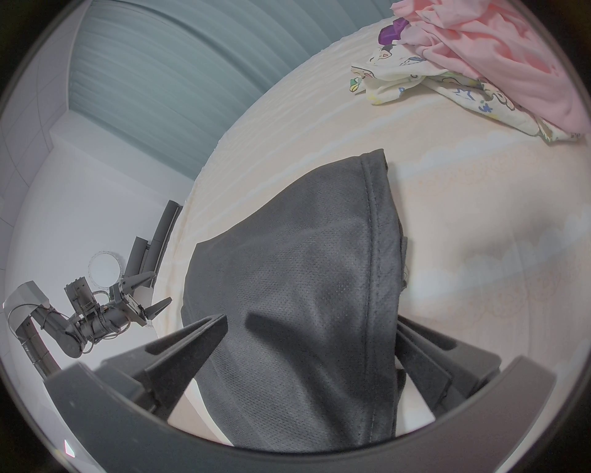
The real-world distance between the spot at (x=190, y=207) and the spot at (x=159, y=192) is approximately 1828 millimetres.
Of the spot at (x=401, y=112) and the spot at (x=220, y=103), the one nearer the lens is the spot at (x=401, y=112).
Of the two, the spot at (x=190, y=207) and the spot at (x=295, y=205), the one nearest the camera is the spot at (x=295, y=205).
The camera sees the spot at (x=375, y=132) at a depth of 126 millimetres.
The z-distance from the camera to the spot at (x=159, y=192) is 1780 millimetres.
